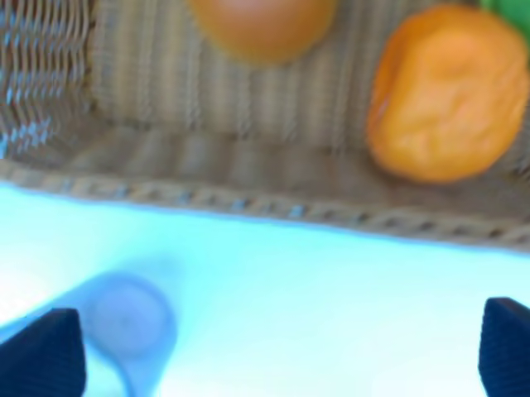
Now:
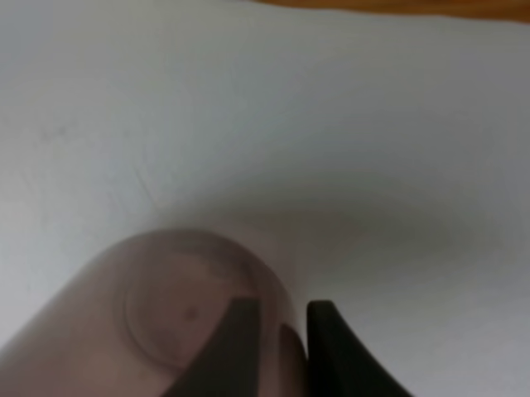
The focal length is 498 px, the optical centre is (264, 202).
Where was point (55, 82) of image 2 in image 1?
[31, 205]
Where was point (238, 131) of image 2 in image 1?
[128, 229]
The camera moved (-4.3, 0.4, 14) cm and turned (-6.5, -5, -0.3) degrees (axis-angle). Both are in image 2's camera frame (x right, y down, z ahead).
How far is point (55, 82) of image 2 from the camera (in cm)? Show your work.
Match in image 1: (31, 205)
Lens distortion: small
Without the rotation = (31, 205) rotated by (6.5, 5, 0.3) degrees = (81, 148)
Parallax in y = 148 - 82 = 66 px
Pixels from centre = 148 - 202 = -54 px
Depth = (focal length * move down - pixels from centre * move ahead) / parallax = (498 * 0.4 - (-54) * 14) / 66 = (199.2 - (-756)) / 66 = 955.2 / 66 = 14.5 cm
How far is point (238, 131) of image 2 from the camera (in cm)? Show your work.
Match in image 1: (128, 229)
Lens distortion: small
Without the rotation = (128, 229) rotated by (6.5, 5, 0.3) degrees = (174, 172)
Parallax in x = 174 - 238 = -64 px
Pixels from centre = 174 - 264 = -90 px
Depth = (focal length * move right - pixels from centre * move ahead) / parallax = (498 * (-4.3) - (-90) * 14) / (-64) = (-2141.4 - (-1260)) / (-64) = -881.4 / (-64) = 13.8 cm
